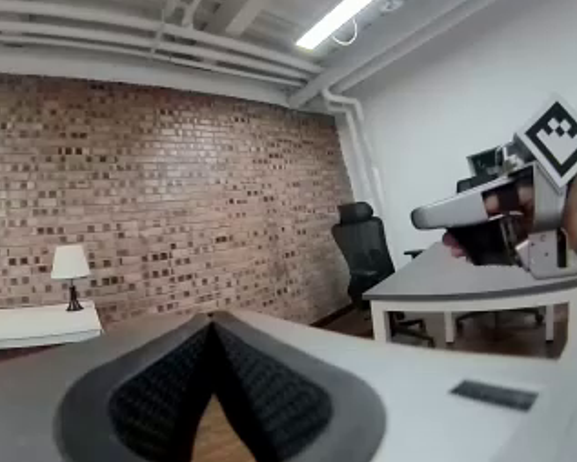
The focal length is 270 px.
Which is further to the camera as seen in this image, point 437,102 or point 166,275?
point 437,102

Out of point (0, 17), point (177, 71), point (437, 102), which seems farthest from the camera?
point (437, 102)

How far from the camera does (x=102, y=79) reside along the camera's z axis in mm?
1461

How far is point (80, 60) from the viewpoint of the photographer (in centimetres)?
134.0

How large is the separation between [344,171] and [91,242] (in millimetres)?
2808

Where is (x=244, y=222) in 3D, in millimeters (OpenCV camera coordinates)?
(-349, -63, 2254)

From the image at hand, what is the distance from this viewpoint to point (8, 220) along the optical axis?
105.2cm

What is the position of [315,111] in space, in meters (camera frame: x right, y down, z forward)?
(0.371, -1.371, 3.120)

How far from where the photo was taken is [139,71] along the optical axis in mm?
1662

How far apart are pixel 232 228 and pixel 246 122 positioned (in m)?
0.999

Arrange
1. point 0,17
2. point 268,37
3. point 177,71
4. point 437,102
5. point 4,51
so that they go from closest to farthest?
point 0,17, point 4,51, point 177,71, point 268,37, point 437,102

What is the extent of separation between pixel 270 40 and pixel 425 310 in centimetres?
257.2

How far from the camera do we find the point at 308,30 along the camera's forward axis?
5.346 feet

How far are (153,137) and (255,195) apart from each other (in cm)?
99.3

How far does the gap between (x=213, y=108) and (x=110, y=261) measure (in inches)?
60.11

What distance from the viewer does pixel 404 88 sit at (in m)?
2.691

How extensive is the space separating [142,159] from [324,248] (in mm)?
1956

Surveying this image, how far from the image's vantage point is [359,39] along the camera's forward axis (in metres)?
2.214

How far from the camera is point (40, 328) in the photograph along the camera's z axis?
33.37 inches

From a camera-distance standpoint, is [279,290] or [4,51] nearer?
[4,51]

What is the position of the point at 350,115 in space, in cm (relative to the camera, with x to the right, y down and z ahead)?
(72.7, -123.2, 295.3)

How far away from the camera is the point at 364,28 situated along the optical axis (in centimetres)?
238.7

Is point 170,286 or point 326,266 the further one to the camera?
point 326,266
